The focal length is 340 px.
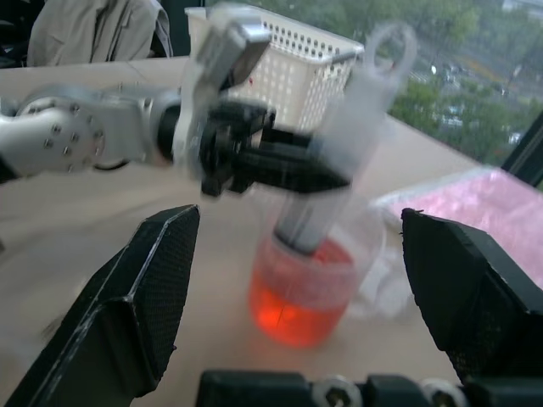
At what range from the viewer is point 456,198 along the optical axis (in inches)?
16.16

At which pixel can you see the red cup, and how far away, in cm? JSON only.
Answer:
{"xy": [301, 296], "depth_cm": 23.5}

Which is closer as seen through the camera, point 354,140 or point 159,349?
point 159,349

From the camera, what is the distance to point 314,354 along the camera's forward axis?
259mm

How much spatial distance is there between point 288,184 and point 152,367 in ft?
0.495

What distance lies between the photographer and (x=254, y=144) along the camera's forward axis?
222 mm

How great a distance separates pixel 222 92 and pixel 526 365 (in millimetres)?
213

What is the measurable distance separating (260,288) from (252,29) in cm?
18.0

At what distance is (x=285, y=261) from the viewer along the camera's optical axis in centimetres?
22.8

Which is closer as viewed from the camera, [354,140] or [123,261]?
[123,261]

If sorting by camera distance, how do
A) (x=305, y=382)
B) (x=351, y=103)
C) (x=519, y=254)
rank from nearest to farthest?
(x=305, y=382), (x=351, y=103), (x=519, y=254)

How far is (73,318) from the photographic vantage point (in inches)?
2.30

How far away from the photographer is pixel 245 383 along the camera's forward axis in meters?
0.049

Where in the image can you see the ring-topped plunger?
(386, 47)

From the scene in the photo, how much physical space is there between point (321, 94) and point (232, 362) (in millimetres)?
385

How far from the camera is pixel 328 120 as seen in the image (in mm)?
196

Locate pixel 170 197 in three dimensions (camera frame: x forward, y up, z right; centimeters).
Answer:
(36.9, 0.6, -10.3)

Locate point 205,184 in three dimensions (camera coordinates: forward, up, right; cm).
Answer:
(23.4, 1.3, -4.1)

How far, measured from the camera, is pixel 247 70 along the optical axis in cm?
23.2
